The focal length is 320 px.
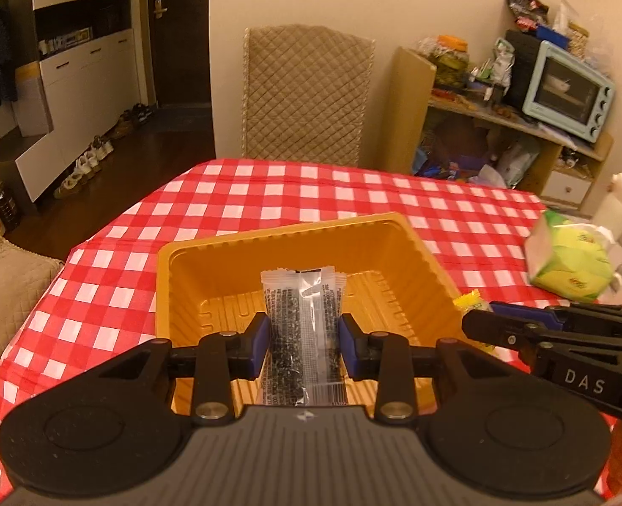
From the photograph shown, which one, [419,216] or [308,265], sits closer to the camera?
[308,265]

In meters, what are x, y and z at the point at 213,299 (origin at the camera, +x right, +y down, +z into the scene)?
(-0.106, 0.051, 0.329)

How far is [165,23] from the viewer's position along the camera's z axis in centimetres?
207.1

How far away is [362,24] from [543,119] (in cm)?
75.2

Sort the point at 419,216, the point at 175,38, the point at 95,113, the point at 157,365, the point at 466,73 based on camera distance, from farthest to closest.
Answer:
the point at 175,38
the point at 95,113
the point at 466,73
the point at 419,216
the point at 157,365

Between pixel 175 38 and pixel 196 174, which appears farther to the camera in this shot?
pixel 175 38

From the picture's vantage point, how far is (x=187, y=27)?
2.118 m

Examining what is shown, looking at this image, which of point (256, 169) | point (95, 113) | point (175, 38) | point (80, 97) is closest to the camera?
point (256, 169)

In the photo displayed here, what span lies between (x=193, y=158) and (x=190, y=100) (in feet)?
3.614

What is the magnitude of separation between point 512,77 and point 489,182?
42.7 centimetres

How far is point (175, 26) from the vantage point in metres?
2.104

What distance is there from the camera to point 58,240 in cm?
133.9

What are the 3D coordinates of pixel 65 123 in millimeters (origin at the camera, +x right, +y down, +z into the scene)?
(-1661, -862, 1519)

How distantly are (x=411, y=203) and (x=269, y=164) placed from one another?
0.248m

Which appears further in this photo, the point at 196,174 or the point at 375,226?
the point at 196,174

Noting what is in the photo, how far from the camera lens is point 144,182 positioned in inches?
68.88

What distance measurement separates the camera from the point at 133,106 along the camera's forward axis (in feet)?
7.701

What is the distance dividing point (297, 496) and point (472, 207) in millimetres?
557

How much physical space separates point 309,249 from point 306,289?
0.179 meters

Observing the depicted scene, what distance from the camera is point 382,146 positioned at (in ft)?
4.078

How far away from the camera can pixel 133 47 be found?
203.4 cm

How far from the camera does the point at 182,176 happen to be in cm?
48.7

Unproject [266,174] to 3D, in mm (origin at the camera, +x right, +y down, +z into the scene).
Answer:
(-73, -129, 506)
